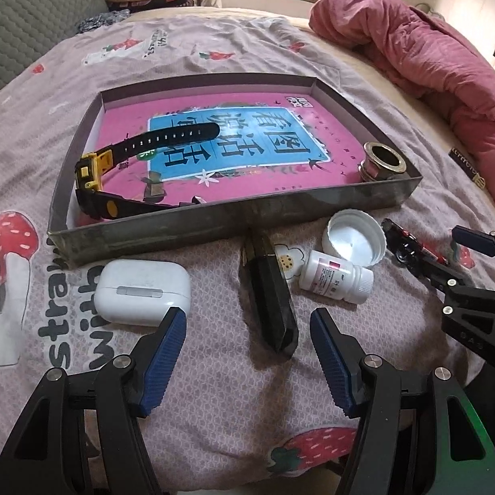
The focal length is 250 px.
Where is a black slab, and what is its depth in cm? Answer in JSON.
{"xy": [269, 294], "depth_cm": 14.0}
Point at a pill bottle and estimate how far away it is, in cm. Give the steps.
Position in the image: (335, 279)
Edge pixels: (331, 299), (343, 259)
Apparent size = sqrt((343 - 331)^2 + (299 - 259)^2) = 42 px
True size ≈ 2.7 cm
Depth = focal length * true size / apparent size = 250 * 2.7 / 42 = 16.1 cm
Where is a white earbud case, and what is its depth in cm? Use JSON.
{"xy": [142, 290], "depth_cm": 13.0}
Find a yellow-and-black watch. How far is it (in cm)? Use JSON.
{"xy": [93, 181], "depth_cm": 13.3}
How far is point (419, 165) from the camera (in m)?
0.277
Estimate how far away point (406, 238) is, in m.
0.181
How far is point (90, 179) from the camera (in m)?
0.130
